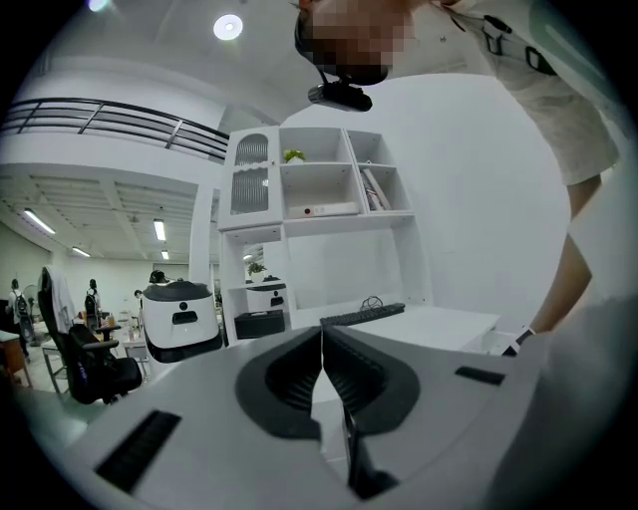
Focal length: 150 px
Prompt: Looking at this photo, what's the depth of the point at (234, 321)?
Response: 0.58 meters

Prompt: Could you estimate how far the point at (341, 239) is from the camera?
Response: 1.30 meters

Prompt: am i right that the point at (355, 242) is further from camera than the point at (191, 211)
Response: no

